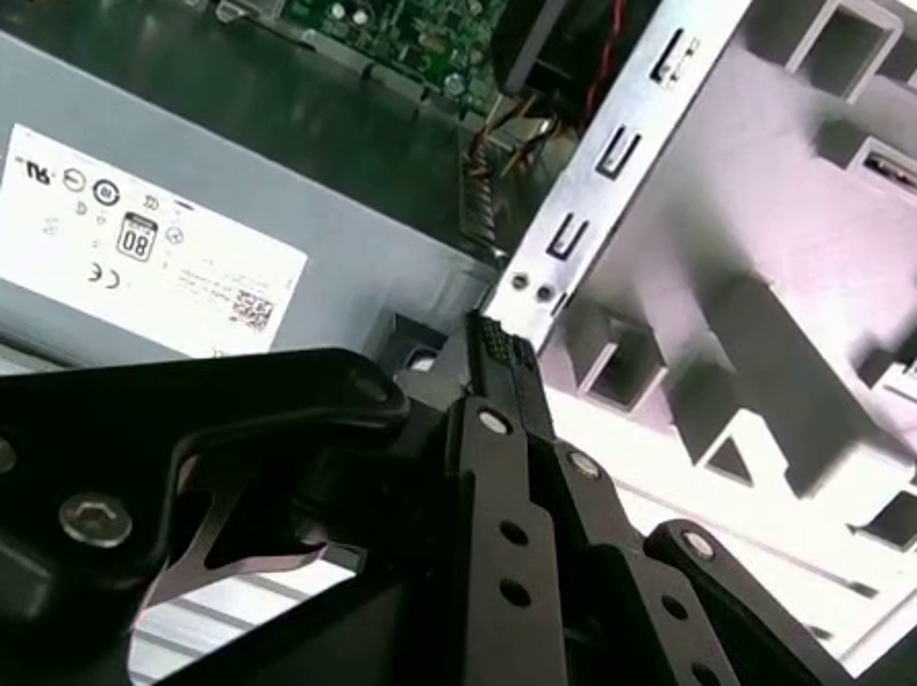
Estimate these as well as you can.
Operator: From this vantage point, how far off is the white label at (99,239) in centimeters? Roughly is fine. Number only.
Robot: 21
Operator: Give an estimate of the overall length of the white label at (99,239). In centimeters, please. Roughly is fine. Number only.
Robot: 8
